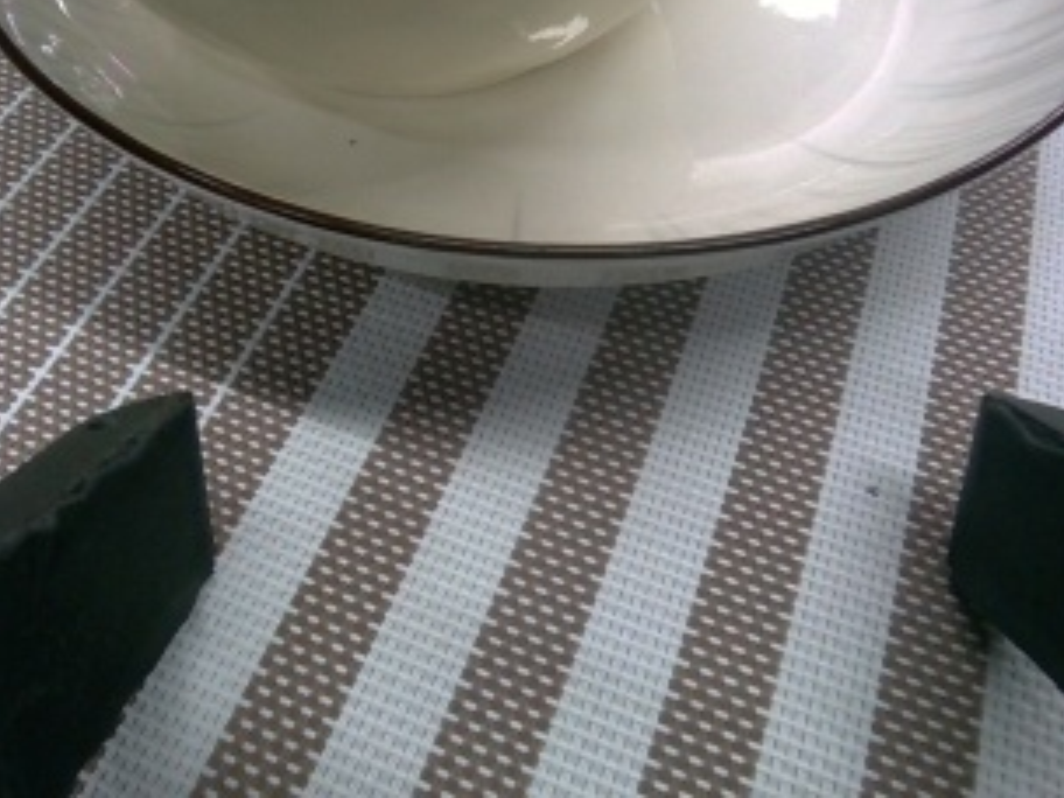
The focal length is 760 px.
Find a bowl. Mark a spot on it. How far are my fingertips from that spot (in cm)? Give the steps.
Where the fingertips would meet: at (568, 420), depth ~ 11.2 cm
Bowl: at (813, 89), depth ~ 12.1 cm
Forward = object depth - fingertip depth = 12.1 - 11.2 = 0.9 cm
Right of the fingertips ~ 4.0 cm
Down from the fingertips ~ -5.2 cm
Distance = sqrt(forward**2 + right**2 + down**2) = sqrt(0.9**2 + 4.0**2 + (-5.2)**2) = 6.6 cm
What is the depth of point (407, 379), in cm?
10.6
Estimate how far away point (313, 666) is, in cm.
8.8
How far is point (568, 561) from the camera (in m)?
0.09
